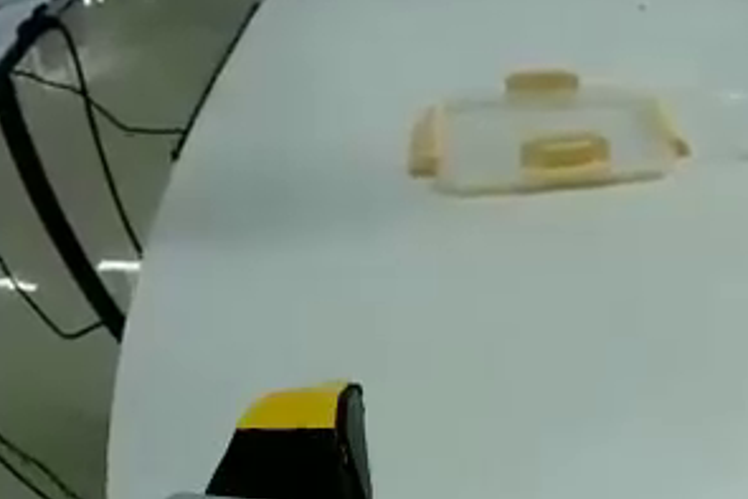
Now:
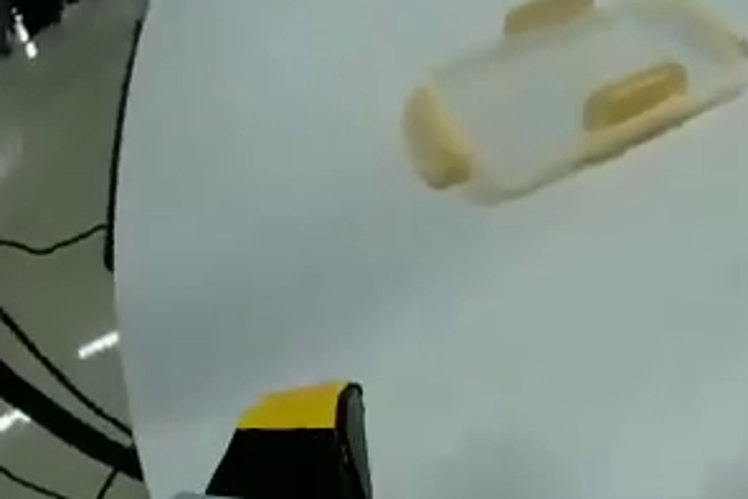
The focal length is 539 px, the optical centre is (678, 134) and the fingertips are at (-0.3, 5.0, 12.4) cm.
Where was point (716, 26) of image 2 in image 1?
[663, 126]
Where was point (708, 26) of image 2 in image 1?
[657, 124]
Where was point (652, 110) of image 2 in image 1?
[577, 167]
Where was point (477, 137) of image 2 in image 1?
[449, 149]
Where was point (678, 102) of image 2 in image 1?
[600, 168]
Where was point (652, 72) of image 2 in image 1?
[579, 138]
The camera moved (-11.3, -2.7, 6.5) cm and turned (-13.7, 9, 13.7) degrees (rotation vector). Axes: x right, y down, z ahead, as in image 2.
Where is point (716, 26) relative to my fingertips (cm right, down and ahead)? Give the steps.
Same point in image 1: (663, 126)
Lens distortion: small
Without the rotation = (663, 126) rotated by (13.7, -9, -13.7) degrees = (558, 8)
Shift in x = 558 - 716 = -158 px
Pixels from centre = 558 - 678 = -120 px
Depth = (focal length * move right - pixels from centre * move ahead) / shift = (539 * (-11.3) - (-120) * 6.5) / (-158) = (-6090.7 - (-780)) / (-158) = -5310.7 / (-158) = 33.6 cm
Right of the camera = (x - centre x) * depth / focal length = (716 - 678) * 33.6 / 539 = 2.4 cm
Down from the camera = (y - centre y) * depth / focal length = (26 - 134) * 33.6 / 539 = -6.7 cm
From the fingertips = (right, down, depth) - fingertips = (2.4, -6.7, 33.6) - (-0.3, 5.0, 12.4) = (2.7, -11.7, 21.2) cm
Between the fingers? no
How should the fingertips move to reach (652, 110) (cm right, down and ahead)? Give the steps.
Same point in image 1: (577, 167)
Lens distortion: small
Without the rotation = (577, 167) rotated by (13.7, -9, -13.7) degrees = (481, 72)
Shift in x = 481 - 652 = -171 px
Pixels from centre = 481 - 678 = -197 px
Depth = (focal length * move right - pixels from centre * move ahead) / shift = (539 * (-11.3) - (-197) * 6.5) / (-171) = (-6090.7 - (-1280.5)) / (-171) = -4810.2 / (-171) = 28.1 cm
Right of the camera = (x - centre x) * depth / focal length = (652 - 678) * 28.1 / 539 = -1.4 cm
Down from the camera = (y - centre y) * depth / focal length = (110 - 134) * 28.1 / 539 = -1.3 cm
From the fingertips = (right, down, depth) - fingertips = (-1.4, -1.3, 28.1) - (-0.3, 5.0, 12.4) = (-1.1, -6.3, 15.7) cm
Between the fingers? no
